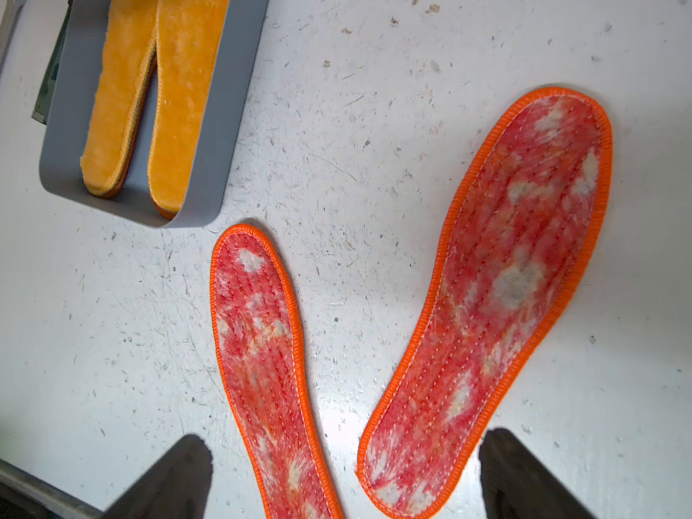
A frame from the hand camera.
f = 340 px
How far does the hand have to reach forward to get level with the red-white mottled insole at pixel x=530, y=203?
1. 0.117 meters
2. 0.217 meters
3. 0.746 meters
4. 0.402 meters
1.
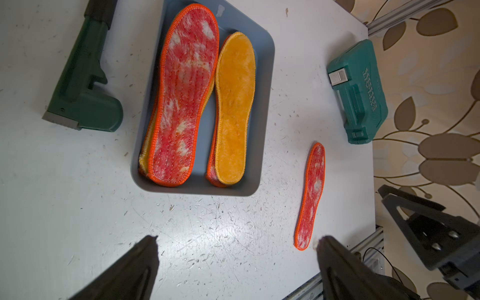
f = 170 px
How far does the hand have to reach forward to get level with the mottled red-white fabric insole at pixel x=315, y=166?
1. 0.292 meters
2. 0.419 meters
1.
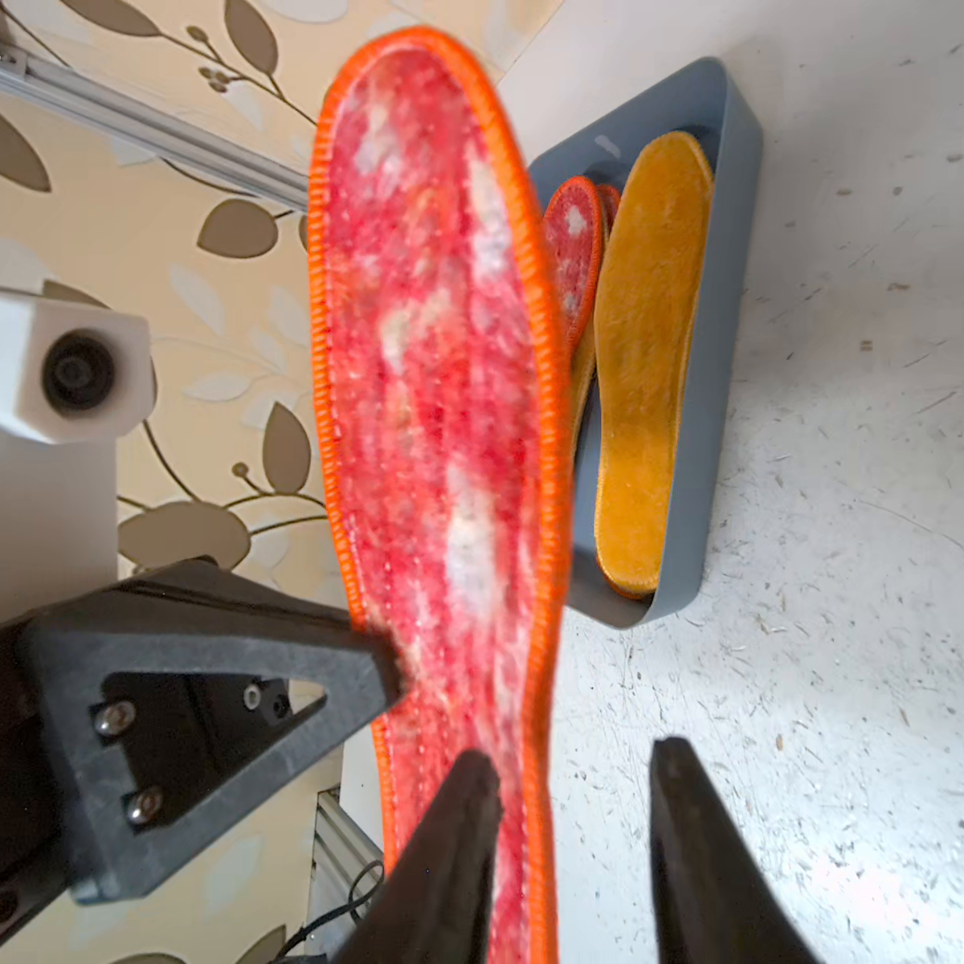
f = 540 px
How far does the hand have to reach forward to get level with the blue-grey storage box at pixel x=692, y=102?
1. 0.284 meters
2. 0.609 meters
1.
